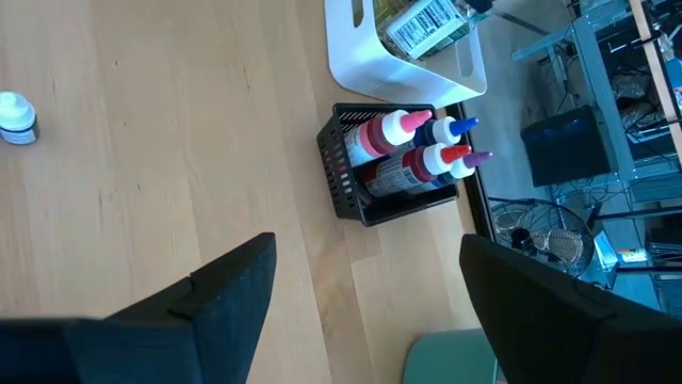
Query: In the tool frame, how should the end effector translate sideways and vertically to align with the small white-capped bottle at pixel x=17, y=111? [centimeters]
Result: 18.3 centimetres left, 3.0 centimetres up
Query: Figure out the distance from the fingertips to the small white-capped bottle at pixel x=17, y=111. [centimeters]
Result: 20.6 centimetres
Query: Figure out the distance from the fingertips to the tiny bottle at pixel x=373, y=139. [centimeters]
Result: 20.1 centimetres
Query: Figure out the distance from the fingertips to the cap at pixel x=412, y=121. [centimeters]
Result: 19.5 centimetres
